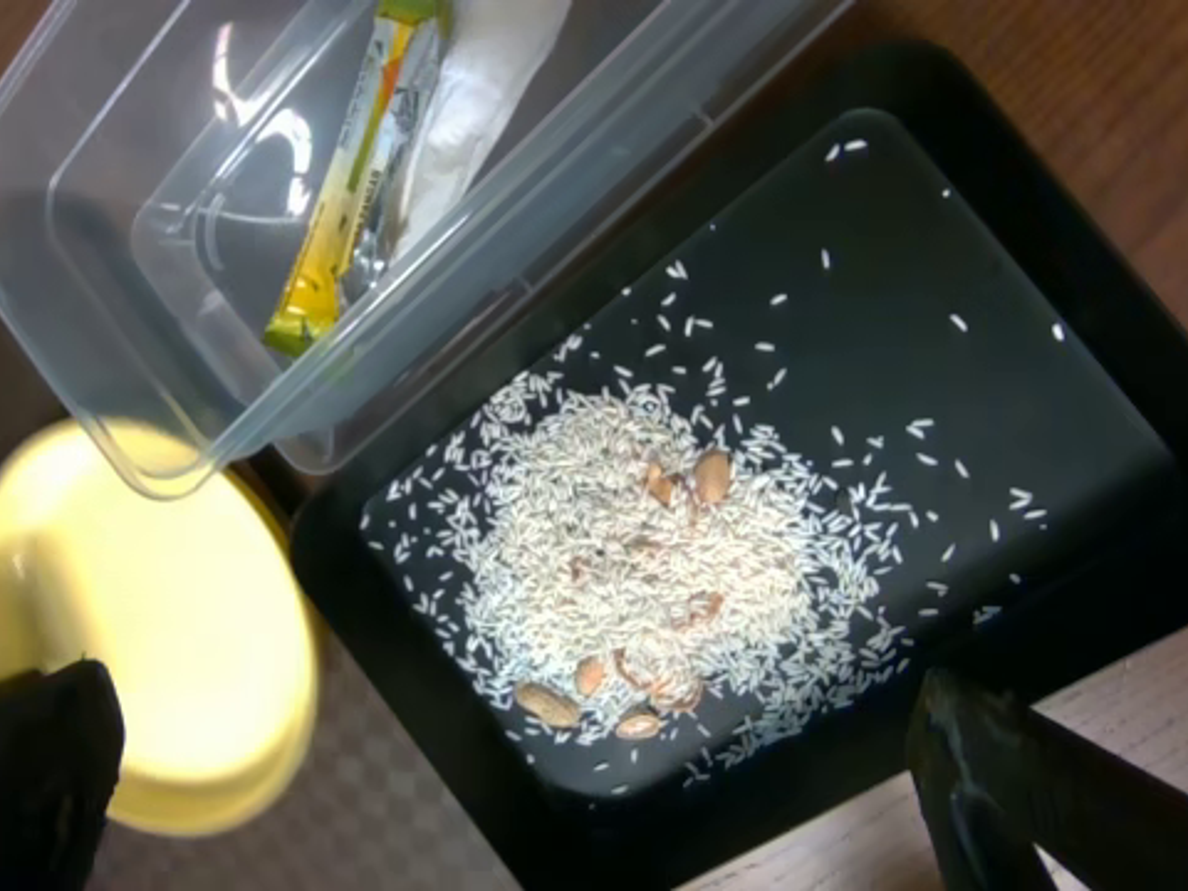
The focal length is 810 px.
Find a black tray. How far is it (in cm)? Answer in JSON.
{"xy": [1164, 478], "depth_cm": 24.8}
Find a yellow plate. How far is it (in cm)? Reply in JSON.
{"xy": [124, 580], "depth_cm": 36.9}
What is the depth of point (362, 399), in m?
0.314
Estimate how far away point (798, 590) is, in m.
0.284
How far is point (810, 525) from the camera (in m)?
0.280
